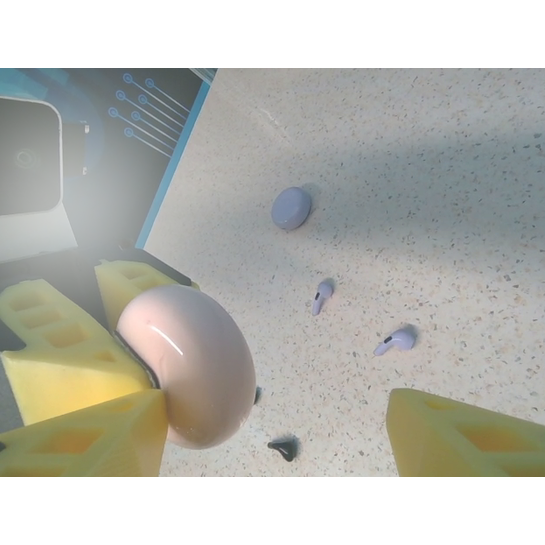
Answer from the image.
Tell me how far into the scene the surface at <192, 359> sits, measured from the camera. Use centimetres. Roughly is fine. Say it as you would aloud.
Nine centimetres
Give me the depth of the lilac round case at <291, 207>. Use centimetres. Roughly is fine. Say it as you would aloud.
Thirty-seven centimetres
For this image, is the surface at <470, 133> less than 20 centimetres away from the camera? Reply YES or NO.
NO
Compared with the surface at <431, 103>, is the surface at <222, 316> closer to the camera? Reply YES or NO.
YES
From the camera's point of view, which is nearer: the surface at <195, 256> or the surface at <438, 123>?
The surface at <438, 123>
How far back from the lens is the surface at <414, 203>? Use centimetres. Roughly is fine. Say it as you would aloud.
Twenty-nine centimetres
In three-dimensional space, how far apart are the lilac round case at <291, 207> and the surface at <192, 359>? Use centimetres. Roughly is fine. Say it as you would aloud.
Thirty centimetres
